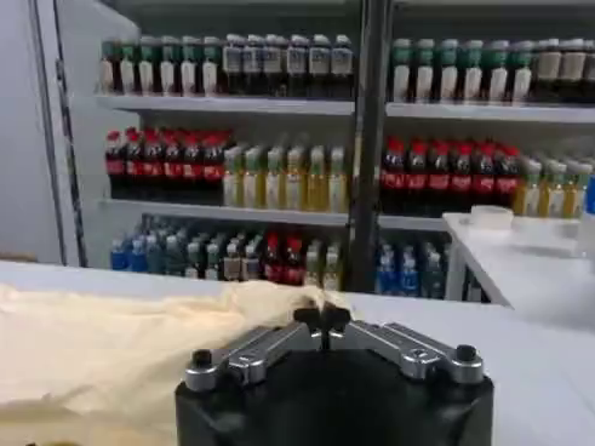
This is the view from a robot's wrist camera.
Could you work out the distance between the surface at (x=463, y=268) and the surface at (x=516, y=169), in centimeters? 41 cm
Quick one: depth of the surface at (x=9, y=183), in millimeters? 2185 mm
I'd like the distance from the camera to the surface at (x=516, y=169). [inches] 49 in
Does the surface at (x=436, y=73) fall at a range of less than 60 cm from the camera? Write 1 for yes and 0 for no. 0
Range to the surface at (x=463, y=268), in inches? 44 in
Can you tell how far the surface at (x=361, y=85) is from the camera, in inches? 45 in
